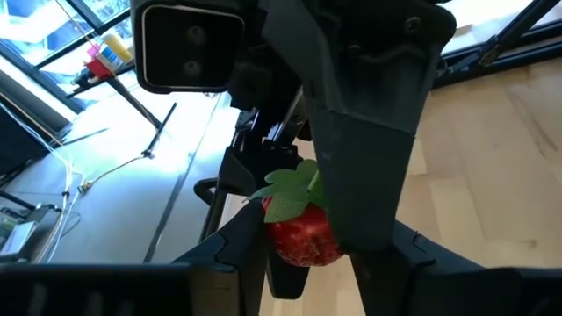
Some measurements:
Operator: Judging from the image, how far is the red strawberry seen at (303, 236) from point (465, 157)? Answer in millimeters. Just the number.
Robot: 427
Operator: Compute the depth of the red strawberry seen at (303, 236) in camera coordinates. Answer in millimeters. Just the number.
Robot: 90
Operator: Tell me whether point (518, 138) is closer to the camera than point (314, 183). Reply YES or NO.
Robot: NO
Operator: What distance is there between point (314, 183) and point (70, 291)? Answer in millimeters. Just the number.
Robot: 75
